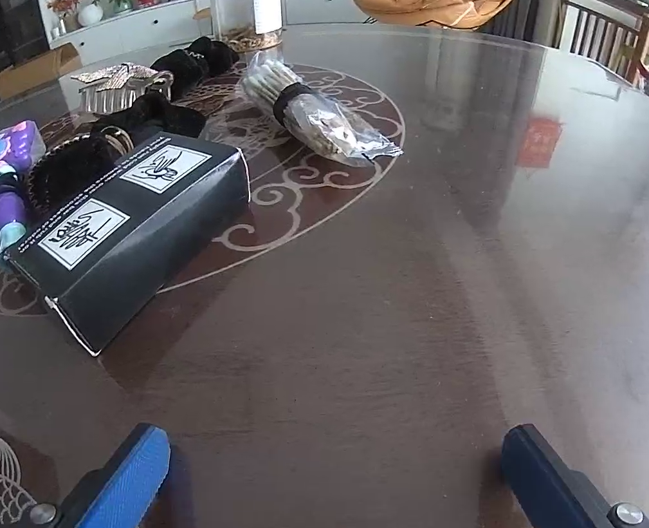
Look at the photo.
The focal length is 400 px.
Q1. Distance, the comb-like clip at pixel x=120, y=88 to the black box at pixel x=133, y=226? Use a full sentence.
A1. The distance of the comb-like clip at pixel x=120, y=88 from the black box at pixel x=133, y=226 is about 16.9 centimetres.

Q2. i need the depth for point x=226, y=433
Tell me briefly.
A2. The camera sees point x=226, y=433 at a depth of 11.5 centimetres.

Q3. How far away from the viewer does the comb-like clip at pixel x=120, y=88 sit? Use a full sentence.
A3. From the viewpoint of this photo, the comb-like clip at pixel x=120, y=88 is 23.8 centimetres away.

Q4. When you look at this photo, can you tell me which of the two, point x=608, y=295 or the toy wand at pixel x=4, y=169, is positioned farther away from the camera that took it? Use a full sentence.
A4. Comparing how far point x=608, y=295 and the toy wand at pixel x=4, y=169 are from the camera, the farther is the toy wand at pixel x=4, y=169.

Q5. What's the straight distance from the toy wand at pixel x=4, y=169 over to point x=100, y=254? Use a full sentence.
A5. Between the toy wand at pixel x=4, y=169 and point x=100, y=254, the distance is 14.4 centimetres.

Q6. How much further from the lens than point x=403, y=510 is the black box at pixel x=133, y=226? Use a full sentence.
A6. The depth gap between point x=403, y=510 and the farther black box at pixel x=133, y=226 is 4.0 centimetres.

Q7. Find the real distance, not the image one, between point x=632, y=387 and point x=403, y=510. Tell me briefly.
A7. The distance separating point x=632, y=387 and point x=403, y=510 is roughly 10.7 centimetres.

